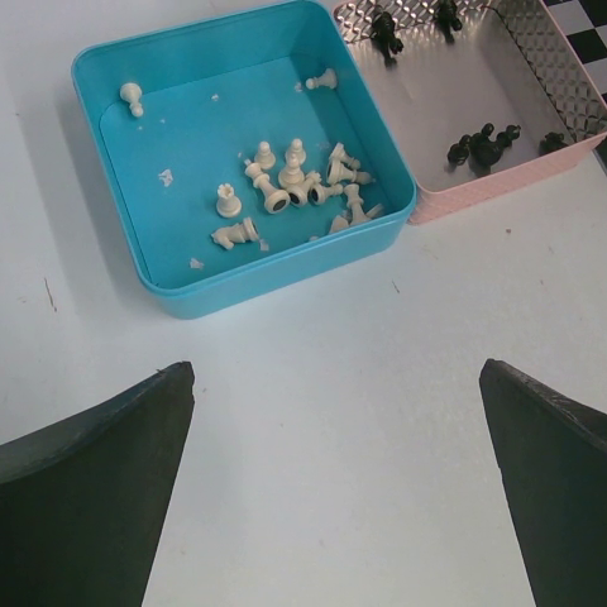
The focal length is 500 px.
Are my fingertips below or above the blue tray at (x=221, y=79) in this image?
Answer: below
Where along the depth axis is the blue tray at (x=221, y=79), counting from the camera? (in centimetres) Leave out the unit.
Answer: 39.1
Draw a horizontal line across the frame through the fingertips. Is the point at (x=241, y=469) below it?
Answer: yes
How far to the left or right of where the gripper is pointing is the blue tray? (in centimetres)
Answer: left: 9.3
